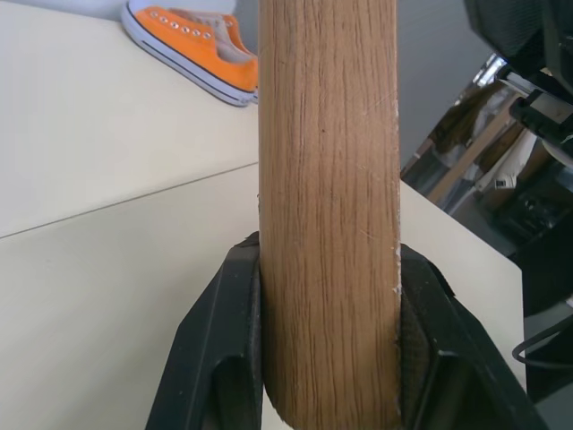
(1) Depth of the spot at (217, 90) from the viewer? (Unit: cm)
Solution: The camera is 54.1cm from the spot at (217, 90).
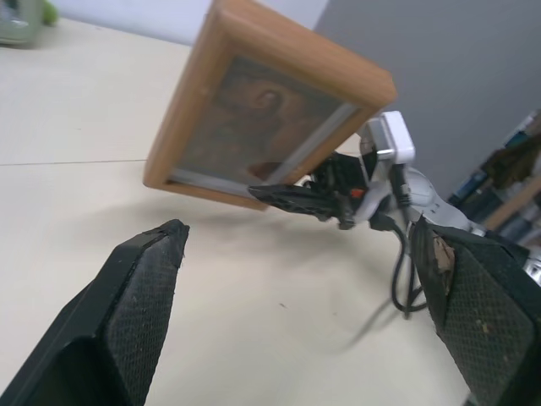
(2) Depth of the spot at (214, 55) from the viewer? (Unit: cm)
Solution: The camera is 18.9cm from the spot at (214, 55).
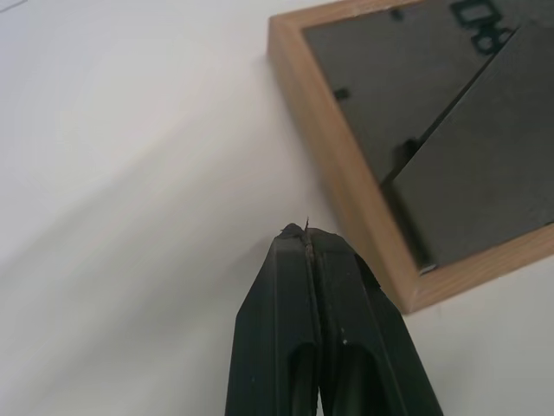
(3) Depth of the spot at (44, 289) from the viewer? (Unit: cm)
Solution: The camera is 11.0cm from the spot at (44, 289).
